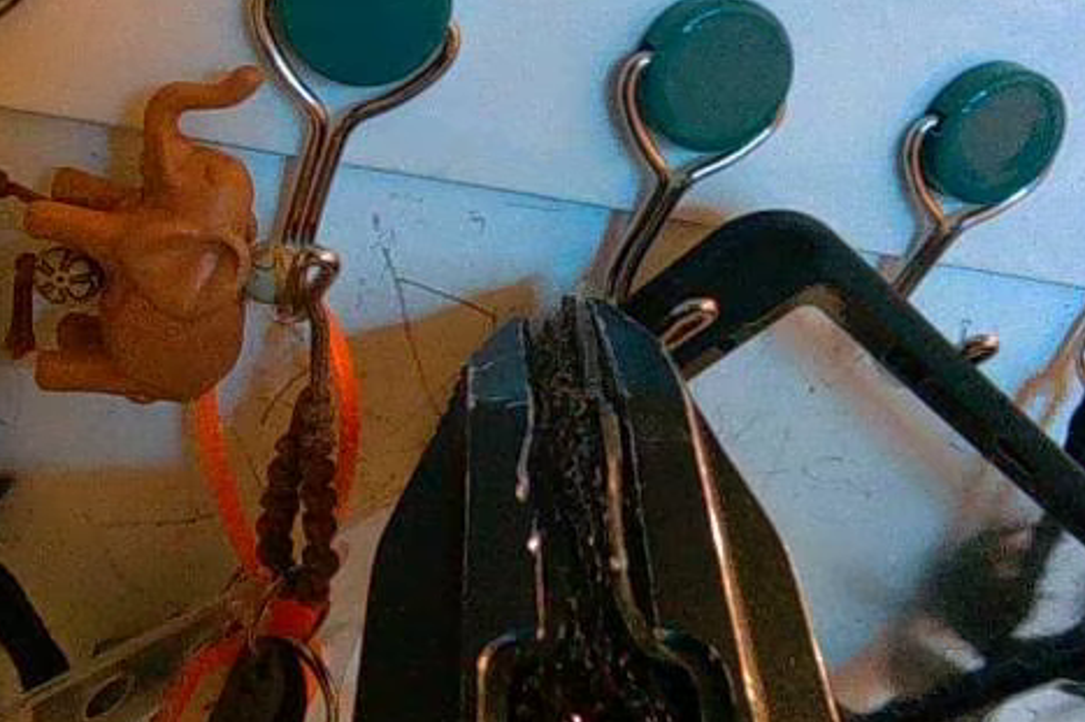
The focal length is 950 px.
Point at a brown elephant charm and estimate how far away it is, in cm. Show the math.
Position in the image: (170, 240)
Opposite edges: (132, 398), (145, 112)
Size in pixels = √((145 - 132)² + (398 - 112)²) = 286 px
Real size ≈ 3.1 cm
Distance = focal length × real size / size in pixels = 950 × 3.1 / 286 = 10.3 cm
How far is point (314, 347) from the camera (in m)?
0.115
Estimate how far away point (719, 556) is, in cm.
7.0
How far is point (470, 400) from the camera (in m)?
0.089
